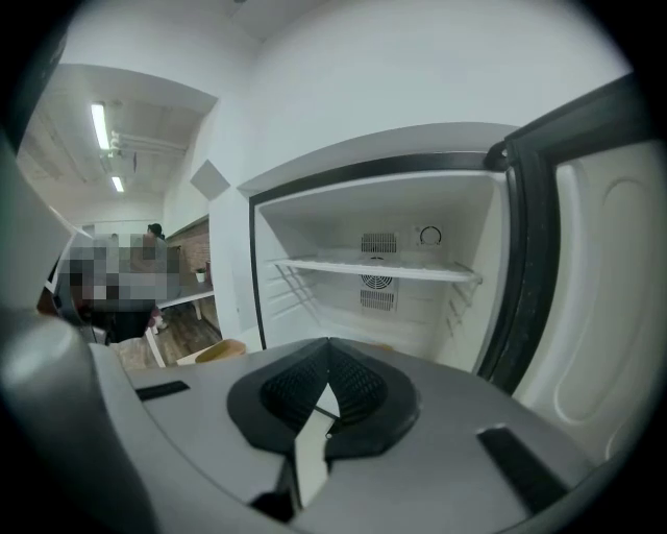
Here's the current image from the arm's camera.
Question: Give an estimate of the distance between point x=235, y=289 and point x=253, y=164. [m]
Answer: My estimate is 0.704 meters.

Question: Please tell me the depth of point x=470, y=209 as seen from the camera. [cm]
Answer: 17.3 centimeters.

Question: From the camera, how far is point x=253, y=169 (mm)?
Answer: Estimated at 679 millimeters.

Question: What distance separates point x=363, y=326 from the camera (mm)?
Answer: Roughly 433 millimeters from the viewpoint.

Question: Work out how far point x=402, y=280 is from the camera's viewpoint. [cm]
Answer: Its depth is about 35.8 centimeters.

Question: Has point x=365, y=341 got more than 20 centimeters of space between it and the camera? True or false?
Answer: true

